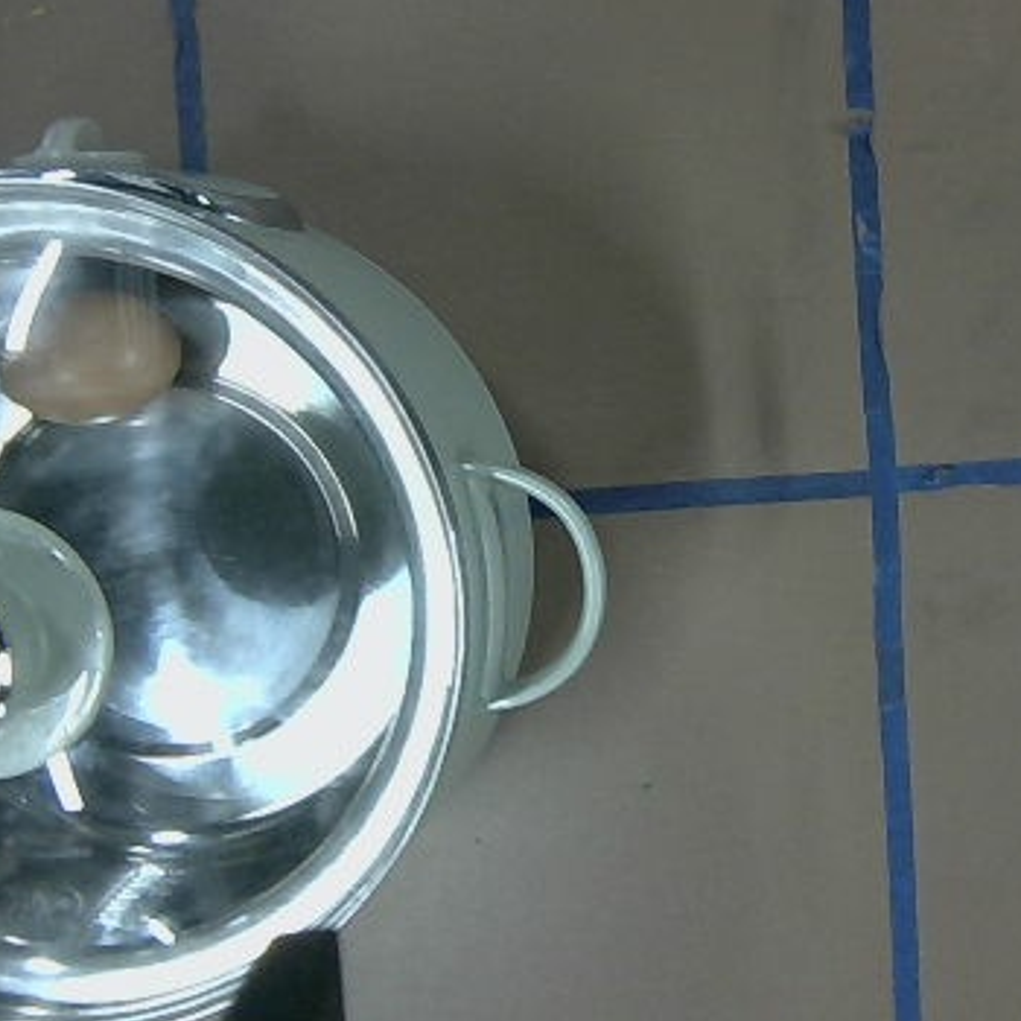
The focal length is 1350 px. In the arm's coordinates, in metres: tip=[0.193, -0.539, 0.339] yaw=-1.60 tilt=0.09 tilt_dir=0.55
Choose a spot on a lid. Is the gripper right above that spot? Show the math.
Lid: at (27, 803)
Spot straight below the gripper: (725, 598)
Error right in the image ~ -0.229 m
Error up in the image ~ -0.058 m
Image right, in the arm's axes = (cos(yaw), sin(yaw)) = (cos(-1.60), sin(-1.60)) = (-0.029, -1.000)
Image up, in the arm's axes = (-sin(yaw), cos(yaw)) = (1.000, -0.029)
Move = error right * image right + error up * image up = -0.229 * (-0.029, -1.000) + (-0.058) * (1.000, -0.029) = (-0.051, 0.231) m
Goal = tip + move = (0.193, -0.539) + (-0.051, 0.231) = (0.142, -0.308) m
Length of the move = sqrt((-0.051)**2 + 0.231**2) = 0.237 m
Lined up (within 0.02 m)? 0.237 >= 0.02, so no
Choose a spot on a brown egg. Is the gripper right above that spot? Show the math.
Brown egg: at (97, 360)
Spot straight below the gripper: (725, 598)
Error right in the image ~ -0.201 m
Error up in the image ~ 0.087 m
Image right, in the arm's axes = (cos(yaw), sin(yaw)) = (cos(-1.60), sin(-1.60)) = (-0.029, -1.000)
Image up, in the arm's axes = (-sin(yaw), cos(yaw)) = (1.000, -0.029)
Move = error right * image right + error up * image up = -0.201 * (-0.029, -1.000) + 0.087 * (1.000, -0.029) = (0.093, 0.198) m
Goal = tip + move = (0.193, -0.539) + (0.093, 0.198) = (0.286, -0.341) m
Length of the move = sqrt(0.093**2 + 0.198**2) = 0.219 m
Lined up (within 0.02 m)? 0.219 >= 0.02, so no
